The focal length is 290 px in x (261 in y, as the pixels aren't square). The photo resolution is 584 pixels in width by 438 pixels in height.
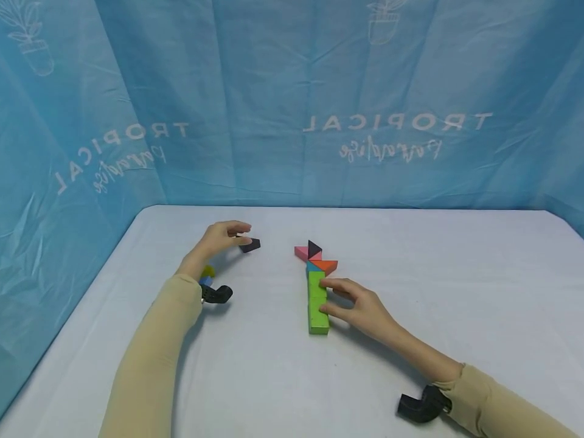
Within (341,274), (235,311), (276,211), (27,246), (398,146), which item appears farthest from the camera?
(276,211)

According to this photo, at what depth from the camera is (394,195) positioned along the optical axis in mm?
773

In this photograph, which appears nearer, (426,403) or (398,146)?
(426,403)

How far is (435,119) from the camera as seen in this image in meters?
0.640

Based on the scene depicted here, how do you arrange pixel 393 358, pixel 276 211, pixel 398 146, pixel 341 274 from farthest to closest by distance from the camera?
pixel 276 211, pixel 398 146, pixel 341 274, pixel 393 358

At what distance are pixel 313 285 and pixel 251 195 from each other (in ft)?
1.098

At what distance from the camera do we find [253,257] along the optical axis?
2.059ft

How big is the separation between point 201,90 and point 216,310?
19.05 inches

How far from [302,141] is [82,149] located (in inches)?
17.76

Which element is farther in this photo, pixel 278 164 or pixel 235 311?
pixel 278 164

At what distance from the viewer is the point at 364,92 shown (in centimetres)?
62.1

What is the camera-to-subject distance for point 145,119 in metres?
0.602

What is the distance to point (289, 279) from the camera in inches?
23.17

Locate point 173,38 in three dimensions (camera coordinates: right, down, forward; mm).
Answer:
(-216, -365, 515)

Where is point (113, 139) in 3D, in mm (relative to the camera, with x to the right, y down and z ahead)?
(-377, -188, 586)

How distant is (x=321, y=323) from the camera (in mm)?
485

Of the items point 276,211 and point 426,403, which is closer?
point 426,403

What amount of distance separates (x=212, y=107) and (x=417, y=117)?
16.86 inches

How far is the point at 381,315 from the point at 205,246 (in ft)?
1.025

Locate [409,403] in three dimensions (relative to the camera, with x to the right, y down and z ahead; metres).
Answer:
(0.153, 0.271, 0.409)

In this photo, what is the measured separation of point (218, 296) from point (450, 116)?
0.600 metres

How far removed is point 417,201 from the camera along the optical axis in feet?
2.581

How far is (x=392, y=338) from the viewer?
43.4 cm
